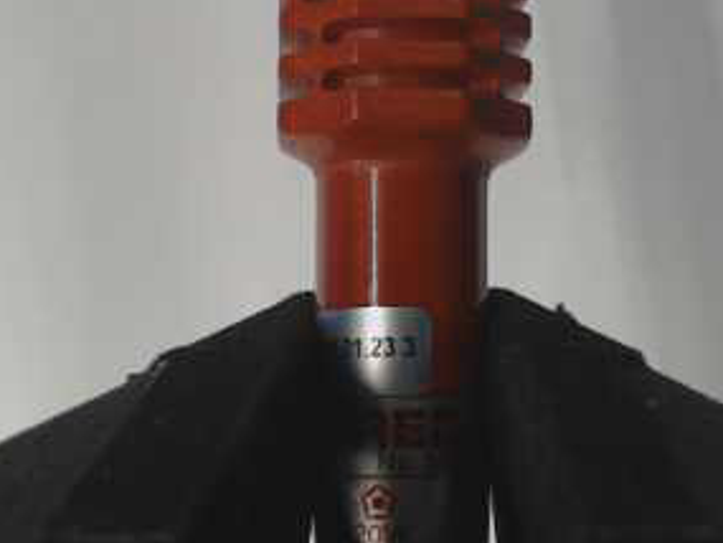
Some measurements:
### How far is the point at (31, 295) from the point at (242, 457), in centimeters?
around 11.3 cm

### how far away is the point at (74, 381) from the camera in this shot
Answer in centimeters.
around 21.6 cm

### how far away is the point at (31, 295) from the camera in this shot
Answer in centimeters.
around 21.4 cm

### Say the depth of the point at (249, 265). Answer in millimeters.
around 213 mm

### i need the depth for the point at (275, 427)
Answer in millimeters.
around 122 mm

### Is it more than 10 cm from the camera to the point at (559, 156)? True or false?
true

